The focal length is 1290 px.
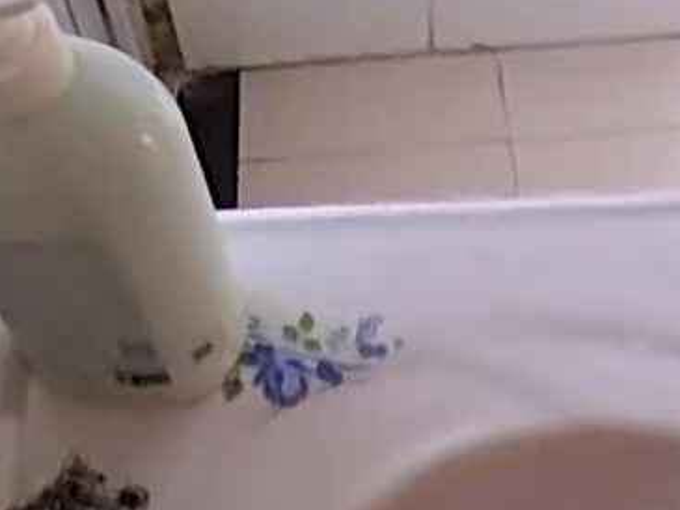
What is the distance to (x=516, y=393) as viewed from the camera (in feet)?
1.660

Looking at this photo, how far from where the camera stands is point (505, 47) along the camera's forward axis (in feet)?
4.866

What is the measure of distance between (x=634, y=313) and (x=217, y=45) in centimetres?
105.8

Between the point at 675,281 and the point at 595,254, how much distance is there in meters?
0.033

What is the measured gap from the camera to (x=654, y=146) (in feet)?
4.770

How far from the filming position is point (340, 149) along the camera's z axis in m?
1.533

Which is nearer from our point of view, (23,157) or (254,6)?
(23,157)

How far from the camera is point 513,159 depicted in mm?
1500

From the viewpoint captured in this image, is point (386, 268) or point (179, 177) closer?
point (179, 177)

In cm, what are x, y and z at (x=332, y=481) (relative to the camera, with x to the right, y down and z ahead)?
(-0.3, 8.5, 49.5)

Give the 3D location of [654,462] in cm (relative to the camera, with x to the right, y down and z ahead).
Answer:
(11.9, 7.8, 49.6)

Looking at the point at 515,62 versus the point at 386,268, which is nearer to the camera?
the point at 386,268

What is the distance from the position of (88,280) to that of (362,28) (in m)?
1.085

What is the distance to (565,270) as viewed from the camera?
1.728 ft

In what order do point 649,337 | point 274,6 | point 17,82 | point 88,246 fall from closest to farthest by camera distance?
point 17,82, point 88,246, point 649,337, point 274,6

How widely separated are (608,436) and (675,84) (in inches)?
41.40

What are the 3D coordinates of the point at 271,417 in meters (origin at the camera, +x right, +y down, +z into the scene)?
(-0.027, 0.062, 0.503)

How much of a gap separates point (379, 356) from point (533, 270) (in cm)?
7.3

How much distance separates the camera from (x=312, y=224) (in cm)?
54.3

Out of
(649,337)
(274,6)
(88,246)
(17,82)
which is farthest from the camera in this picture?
(274,6)

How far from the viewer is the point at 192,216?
0.447 metres

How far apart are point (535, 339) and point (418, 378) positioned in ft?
0.161

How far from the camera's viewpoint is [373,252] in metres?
0.531
